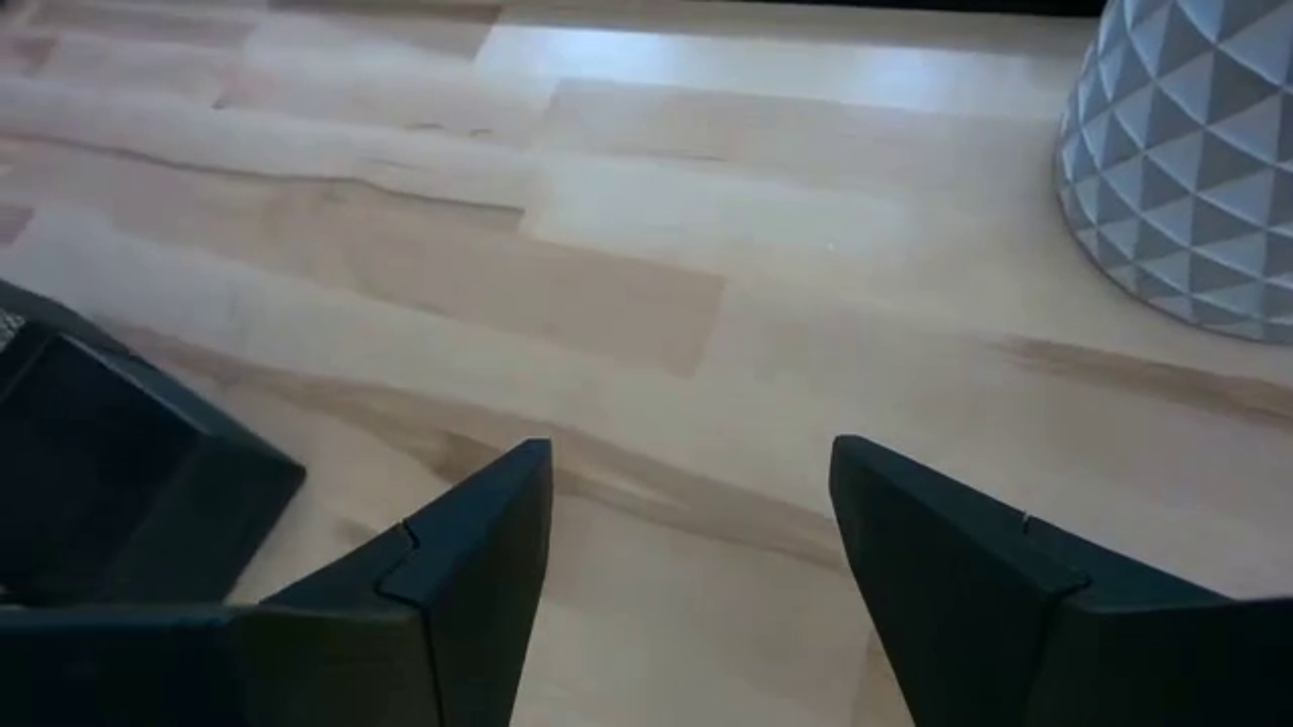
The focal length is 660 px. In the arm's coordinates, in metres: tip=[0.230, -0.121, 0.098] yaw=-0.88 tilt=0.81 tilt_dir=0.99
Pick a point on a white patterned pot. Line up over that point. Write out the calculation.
White patterned pot: pixel (1192, 162)
Where the gripper would land: (783, 557)
Gap right in the picture ≈ 0.114 m
Gap up in the picture ≈ 0.083 m
Picture right, in the arm's axes = (cos(yaw), sin(yaw)) = (cos(-0.88), sin(-0.88)) = (0.637, -0.771)
Picture up, in the arm's axes = (-sin(yaw), cos(yaw)) = (0.771, 0.637)
Move = gap right × picture right + gap up × picture up = 0.114 × (0.637, -0.771) + 0.083 × (0.771, 0.637) = (0.137, -0.035) m
New position = tip + move = (0.230, -0.121) + (0.137, -0.035) = (0.367, -0.156) m
Length of the move = √(0.137² + (-0.035)²) = 0.141 m
Already lined up (within 0.02 m)? 0.141 ≥ 0.02, so no
